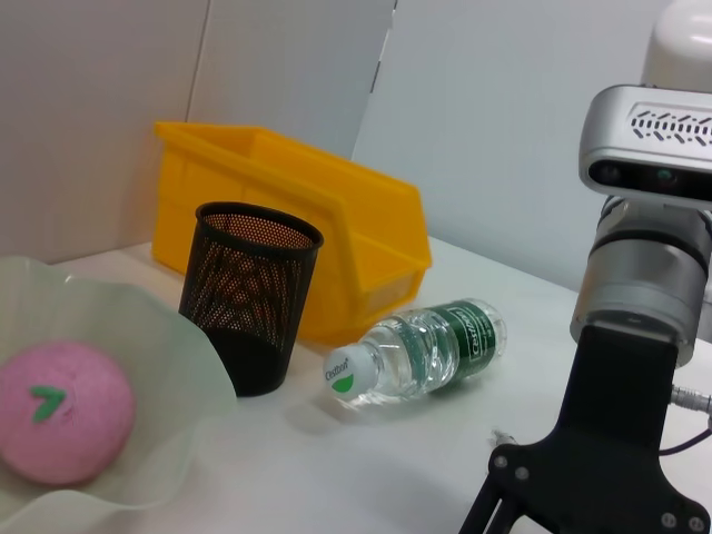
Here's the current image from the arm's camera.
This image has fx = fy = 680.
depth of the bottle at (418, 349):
0.465 m
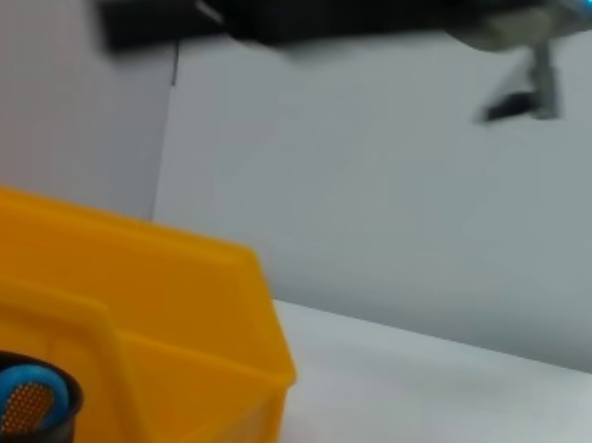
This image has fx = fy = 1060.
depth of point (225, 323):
0.559 m
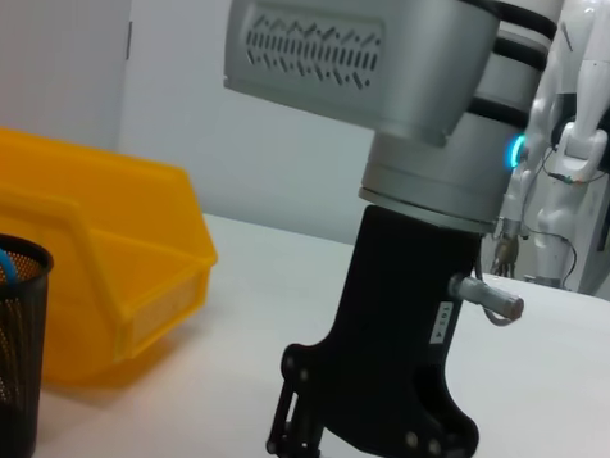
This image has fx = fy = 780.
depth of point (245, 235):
0.860 m
